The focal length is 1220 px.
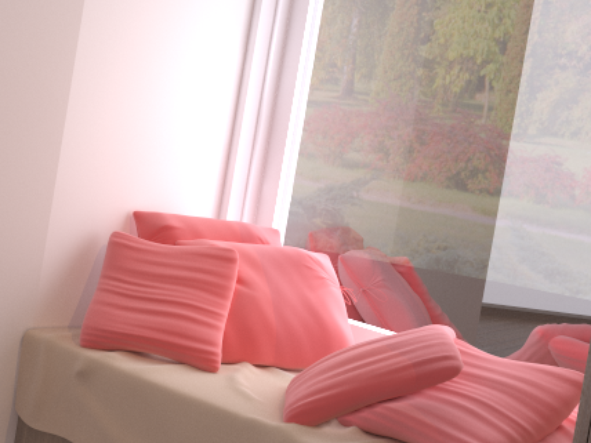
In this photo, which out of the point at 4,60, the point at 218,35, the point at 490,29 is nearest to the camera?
the point at 4,60

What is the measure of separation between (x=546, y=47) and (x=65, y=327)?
1.35 metres

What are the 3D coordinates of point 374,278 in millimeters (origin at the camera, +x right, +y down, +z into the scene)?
(201, 144, 3231)

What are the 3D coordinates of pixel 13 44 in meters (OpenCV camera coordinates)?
(-0.67, -0.42, 2.83)

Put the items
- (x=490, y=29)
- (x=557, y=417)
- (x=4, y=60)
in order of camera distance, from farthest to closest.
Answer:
(x=490, y=29), (x=4, y=60), (x=557, y=417)

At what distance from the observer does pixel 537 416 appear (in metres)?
2.47

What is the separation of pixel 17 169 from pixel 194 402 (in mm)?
737

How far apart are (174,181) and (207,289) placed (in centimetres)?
42

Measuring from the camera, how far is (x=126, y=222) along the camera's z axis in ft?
10.4

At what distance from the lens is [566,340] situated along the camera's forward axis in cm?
289

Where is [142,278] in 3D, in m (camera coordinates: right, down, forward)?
(-0.37, 0.14, 2.97)

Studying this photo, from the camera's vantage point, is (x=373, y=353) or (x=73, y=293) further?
(x=73, y=293)

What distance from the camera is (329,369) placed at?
2579mm

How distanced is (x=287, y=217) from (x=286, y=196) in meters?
0.06

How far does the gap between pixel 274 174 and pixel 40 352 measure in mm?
879

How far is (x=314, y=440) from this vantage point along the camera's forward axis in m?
2.43

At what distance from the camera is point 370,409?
2.52 m

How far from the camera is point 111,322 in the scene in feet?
9.42

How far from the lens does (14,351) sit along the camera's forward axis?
2.97 m

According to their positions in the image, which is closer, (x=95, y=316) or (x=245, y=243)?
(x=95, y=316)

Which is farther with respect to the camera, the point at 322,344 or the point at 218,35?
the point at 218,35

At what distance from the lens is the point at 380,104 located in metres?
3.24

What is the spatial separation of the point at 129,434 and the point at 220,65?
43.1 inches
